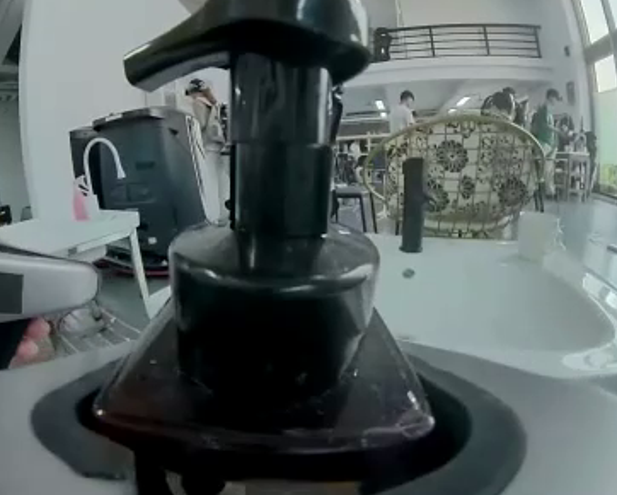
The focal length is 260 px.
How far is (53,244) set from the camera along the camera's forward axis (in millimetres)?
579

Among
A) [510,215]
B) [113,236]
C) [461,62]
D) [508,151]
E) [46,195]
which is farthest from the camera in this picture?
[461,62]

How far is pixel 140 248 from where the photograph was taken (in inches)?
53.24

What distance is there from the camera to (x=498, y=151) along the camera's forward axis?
509mm

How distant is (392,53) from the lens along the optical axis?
4702 millimetres

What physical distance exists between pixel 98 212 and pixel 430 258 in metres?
1.25

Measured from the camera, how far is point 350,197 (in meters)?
1.73

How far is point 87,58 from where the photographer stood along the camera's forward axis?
4.544 feet

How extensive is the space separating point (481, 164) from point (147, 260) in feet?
5.33

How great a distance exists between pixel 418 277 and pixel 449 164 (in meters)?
0.30

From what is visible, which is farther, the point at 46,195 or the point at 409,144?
the point at 46,195

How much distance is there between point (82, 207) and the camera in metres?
0.88

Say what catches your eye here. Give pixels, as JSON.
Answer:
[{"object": "dark pump bottle", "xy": [278, 209]}]

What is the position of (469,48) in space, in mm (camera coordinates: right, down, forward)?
(3461, -3878, 4004)

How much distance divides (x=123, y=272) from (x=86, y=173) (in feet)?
2.63

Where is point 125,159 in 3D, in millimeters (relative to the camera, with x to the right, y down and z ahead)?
(-1043, -487, 1190)

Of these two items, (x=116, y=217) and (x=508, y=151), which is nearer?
(x=508, y=151)

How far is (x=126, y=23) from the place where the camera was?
1.69 meters
